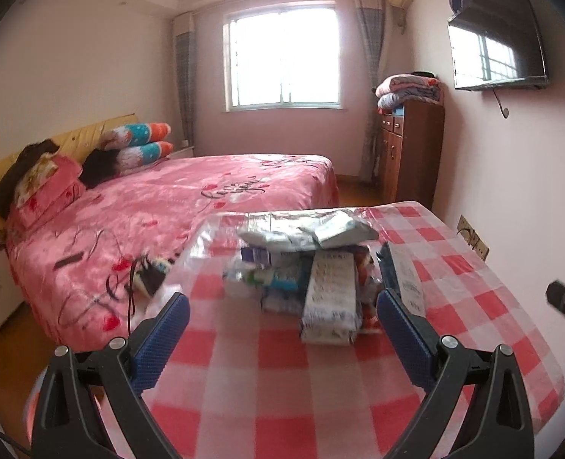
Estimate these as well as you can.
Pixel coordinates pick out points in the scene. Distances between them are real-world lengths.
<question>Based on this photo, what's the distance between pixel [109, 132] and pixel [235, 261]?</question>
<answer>199.8 centimeters.</answer>
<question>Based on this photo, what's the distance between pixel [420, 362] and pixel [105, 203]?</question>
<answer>145.6 centimeters.</answer>
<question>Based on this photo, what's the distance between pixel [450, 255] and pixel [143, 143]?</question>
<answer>226.6 centimeters.</answer>
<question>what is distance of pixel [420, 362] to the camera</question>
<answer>6.3 centimeters.</answer>
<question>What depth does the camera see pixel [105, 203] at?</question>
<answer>104.3 centimeters.</answer>
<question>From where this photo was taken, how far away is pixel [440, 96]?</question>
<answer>109.7 centimeters.</answer>
